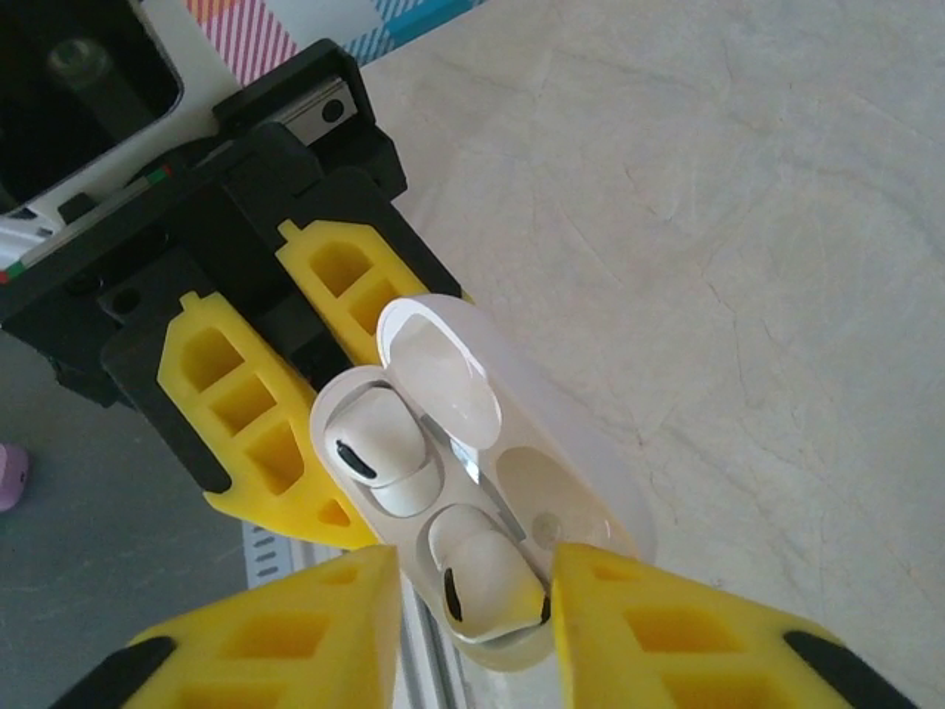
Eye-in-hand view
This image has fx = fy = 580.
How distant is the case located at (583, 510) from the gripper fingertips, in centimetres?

2.2

